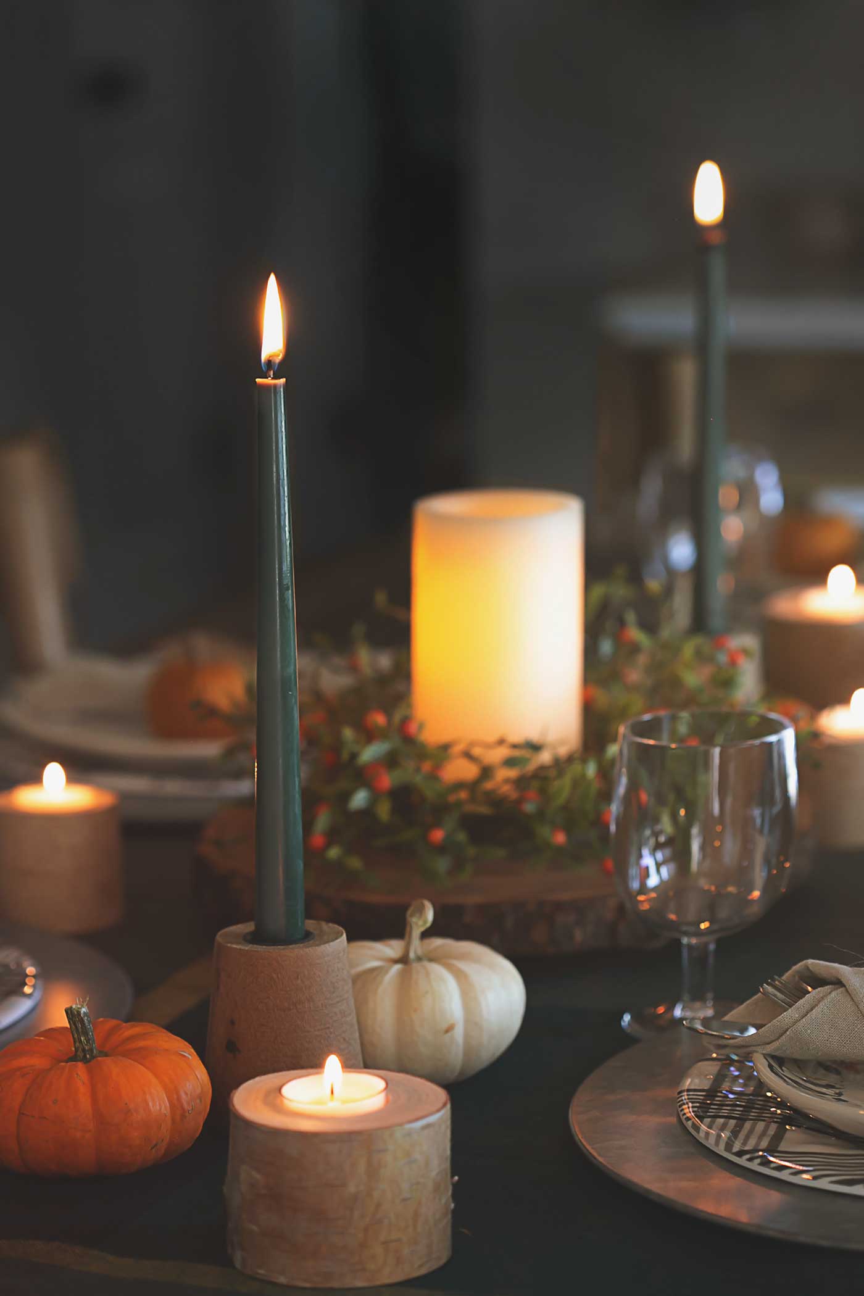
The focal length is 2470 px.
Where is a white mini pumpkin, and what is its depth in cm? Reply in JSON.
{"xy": [434, 1002], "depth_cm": 112.9}
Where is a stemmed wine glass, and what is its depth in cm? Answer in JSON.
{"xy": [702, 835], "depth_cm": 115.8}
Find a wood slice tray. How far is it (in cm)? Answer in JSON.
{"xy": [459, 906], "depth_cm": 127.7}
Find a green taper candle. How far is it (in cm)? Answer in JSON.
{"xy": [276, 669], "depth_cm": 102.0}
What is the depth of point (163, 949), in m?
1.354
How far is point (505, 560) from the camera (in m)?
1.341
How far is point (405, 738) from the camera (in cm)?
133.9
